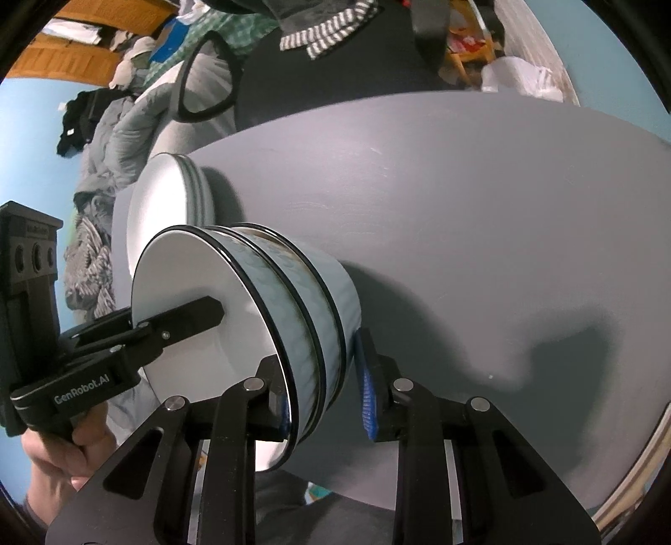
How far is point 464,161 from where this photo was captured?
14.0cm

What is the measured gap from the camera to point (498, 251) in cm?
13.6

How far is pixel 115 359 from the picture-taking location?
80 millimetres

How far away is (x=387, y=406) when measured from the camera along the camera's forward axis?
2.92 inches

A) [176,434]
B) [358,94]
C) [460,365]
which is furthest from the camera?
[358,94]

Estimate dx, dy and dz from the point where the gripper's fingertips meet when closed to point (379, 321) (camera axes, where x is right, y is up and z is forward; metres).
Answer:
(0.037, 0.002, 0.049)

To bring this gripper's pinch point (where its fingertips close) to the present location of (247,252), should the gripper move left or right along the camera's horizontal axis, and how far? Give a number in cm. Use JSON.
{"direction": "left", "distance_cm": 3.1}

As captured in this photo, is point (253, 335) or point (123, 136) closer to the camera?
point (253, 335)

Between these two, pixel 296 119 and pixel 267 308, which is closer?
pixel 267 308

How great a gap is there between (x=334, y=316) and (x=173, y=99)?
62.2 centimetres

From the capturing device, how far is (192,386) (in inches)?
5.88

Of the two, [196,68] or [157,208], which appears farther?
[196,68]

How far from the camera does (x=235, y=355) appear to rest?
165 millimetres

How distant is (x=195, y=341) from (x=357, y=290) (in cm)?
12.1

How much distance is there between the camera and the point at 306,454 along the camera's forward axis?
0.226 metres

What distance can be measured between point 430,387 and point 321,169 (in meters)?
0.182

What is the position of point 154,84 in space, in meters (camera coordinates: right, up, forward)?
(-0.851, 0.938, 0.812)

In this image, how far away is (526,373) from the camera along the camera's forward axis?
12.8 cm

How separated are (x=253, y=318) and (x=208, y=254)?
4.9 centimetres

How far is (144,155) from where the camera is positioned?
79.2cm

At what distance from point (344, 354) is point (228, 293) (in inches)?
3.36

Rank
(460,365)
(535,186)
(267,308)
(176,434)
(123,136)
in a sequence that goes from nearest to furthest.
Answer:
1. (176,434)
2. (267,308)
3. (535,186)
4. (460,365)
5. (123,136)

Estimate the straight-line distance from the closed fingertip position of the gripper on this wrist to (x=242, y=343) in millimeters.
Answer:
67

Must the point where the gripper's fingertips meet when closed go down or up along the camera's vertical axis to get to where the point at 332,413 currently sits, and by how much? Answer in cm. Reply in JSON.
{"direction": "down", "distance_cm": 8.8}

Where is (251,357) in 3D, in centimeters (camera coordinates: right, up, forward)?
(-4.9, -5.7, 16.1)

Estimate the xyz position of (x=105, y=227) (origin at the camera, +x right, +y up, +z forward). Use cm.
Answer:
(-106.3, 21.8, 89.7)

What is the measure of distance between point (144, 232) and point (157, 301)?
0.215 m
